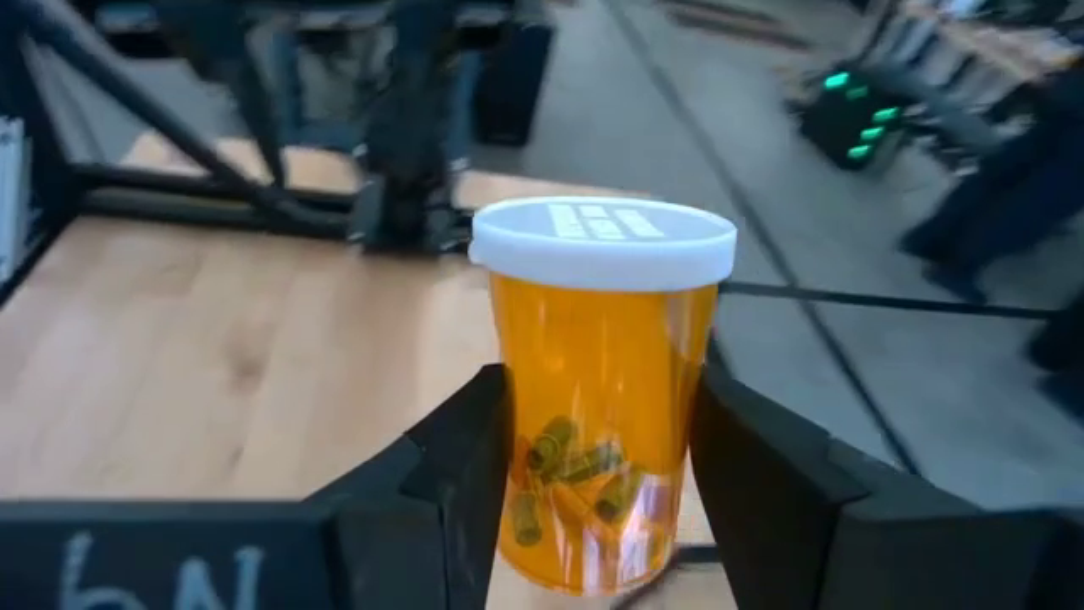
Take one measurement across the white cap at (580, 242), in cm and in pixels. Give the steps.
True span ≈ 4.2 cm
Endpoints: (473, 237), (734, 251)
Span in pixels = √((734 − 473)² + (251 − 237)²) = 261 px
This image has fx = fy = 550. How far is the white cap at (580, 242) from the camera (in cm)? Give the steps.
Depth = focal length × true span / span in pixels = 550 × 4.2 / 261 = 8.9 cm
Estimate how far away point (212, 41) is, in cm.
24.5
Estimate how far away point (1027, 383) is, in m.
2.186
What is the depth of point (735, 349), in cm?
196.3
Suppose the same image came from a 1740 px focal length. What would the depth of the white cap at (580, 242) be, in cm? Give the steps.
Depth = focal length × true span / span in pixels = 1740 × 4.2 / 261 = 28.0 cm
